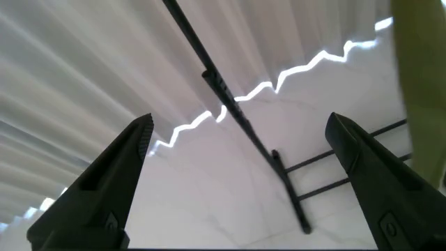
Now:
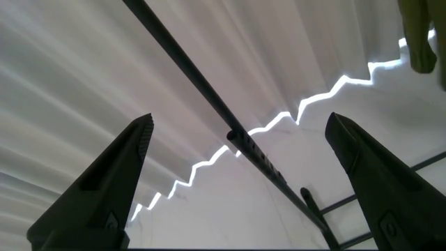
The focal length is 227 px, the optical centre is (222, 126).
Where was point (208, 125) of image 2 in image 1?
[192, 88]
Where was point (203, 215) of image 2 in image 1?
[182, 172]
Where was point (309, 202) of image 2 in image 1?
[277, 162]
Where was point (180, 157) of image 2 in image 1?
[164, 118]
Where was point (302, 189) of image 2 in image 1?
[273, 150]
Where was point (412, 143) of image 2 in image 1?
[372, 114]
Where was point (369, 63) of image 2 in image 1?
[347, 42]
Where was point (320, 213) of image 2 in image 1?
[286, 171]
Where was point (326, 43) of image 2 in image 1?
[309, 18]
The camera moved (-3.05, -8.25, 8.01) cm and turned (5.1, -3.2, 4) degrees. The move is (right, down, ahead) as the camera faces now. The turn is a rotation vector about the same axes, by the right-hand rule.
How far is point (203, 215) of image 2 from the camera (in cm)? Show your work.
Match in image 1: (182, 172)
Lens distortion: small
Corrected for the turn = (182, 172) rotated by (-5.1, 3.2, -4) degrees = (198, 195)
Parallax in y = 195 - 215 = -20 px
Pixels from centre = 195 - 126 = 69 px
Depth = (focal length × move down - pixels from centre × move ahead) / parallax = (227 × (-8.25) - 69 × 8.01) / (-20) = (-1872.75 - 552.69) / (-20) = -2425.44 / (-20) = 121.3 cm
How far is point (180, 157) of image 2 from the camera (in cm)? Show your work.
Match in image 1: (164, 118)
Lens distortion: small
Corrected for the turn = (164, 118) rotated by (-5.1, 3.2, -4) degrees = (178, 142)
Parallax in y = 142 - 157 = -15 px
Pixels from centre = 142 - 126 = 16 px
Depth = (focal length × move down - pixels from centre × move ahead) / parallax = (227 × (-8.25) - 16 × 8.01) / (-15) = (-1872.75 - 128.16) / (-15) = -2000.91 / (-15) = 133.4 cm
